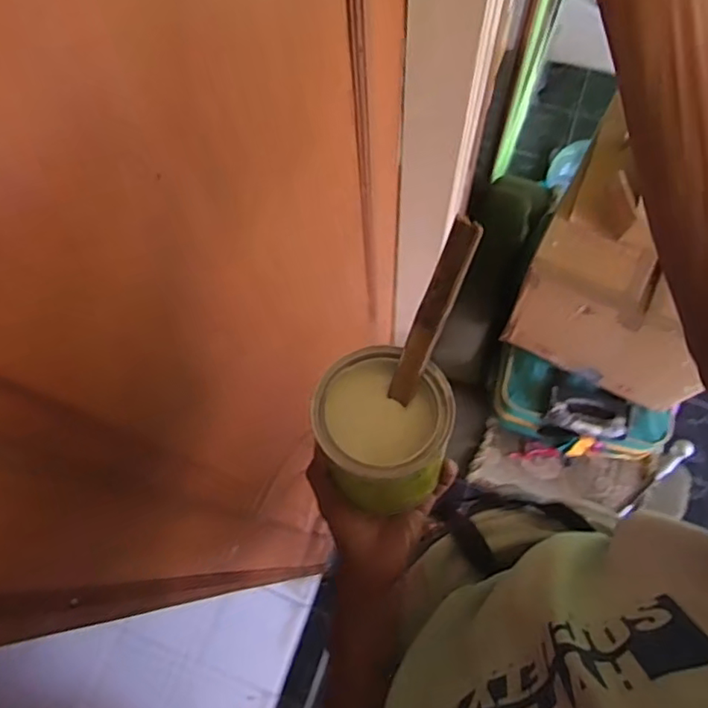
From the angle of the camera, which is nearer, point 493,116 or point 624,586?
point 624,586

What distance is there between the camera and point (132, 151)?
318 millimetres

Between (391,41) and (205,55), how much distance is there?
1.264 feet

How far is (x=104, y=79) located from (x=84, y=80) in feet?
0.047

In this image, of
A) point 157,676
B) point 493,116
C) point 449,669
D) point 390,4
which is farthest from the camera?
point 157,676

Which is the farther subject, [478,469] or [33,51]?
[478,469]

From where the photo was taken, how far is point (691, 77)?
0.951 ft

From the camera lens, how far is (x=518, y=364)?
1.492 m

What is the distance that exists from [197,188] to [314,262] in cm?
33.9

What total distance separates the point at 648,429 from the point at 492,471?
0.414 metres

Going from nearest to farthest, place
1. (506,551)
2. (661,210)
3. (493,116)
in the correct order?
(661,210) → (506,551) → (493,116)

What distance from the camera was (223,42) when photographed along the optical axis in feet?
1.202

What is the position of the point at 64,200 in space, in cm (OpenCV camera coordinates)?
(-13.9, -7.4, 27.7)

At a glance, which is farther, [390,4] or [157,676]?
[157,676]

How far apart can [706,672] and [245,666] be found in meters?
2.197

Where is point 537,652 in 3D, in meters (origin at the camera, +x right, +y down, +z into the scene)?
(0.109, 0.177, 0.342)

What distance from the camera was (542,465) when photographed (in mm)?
1612

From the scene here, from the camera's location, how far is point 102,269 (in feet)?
1.055

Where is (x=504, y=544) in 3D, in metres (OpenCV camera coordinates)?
(0.131, 0.166, 0.504)

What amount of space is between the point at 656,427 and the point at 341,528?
3.910 ft

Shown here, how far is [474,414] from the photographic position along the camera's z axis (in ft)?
5.163

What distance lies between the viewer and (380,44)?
634mm

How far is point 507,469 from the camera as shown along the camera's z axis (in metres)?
1.592
